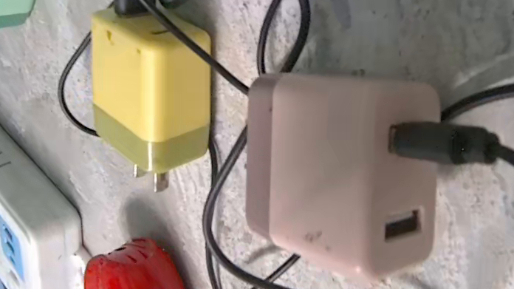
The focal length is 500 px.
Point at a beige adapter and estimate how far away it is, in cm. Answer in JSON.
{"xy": [340, 200], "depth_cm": 10.9}
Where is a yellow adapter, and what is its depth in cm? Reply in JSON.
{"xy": [149, 75], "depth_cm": 16.1}
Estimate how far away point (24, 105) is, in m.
0.307
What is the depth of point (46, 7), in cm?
25.9
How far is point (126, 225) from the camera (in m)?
0.258
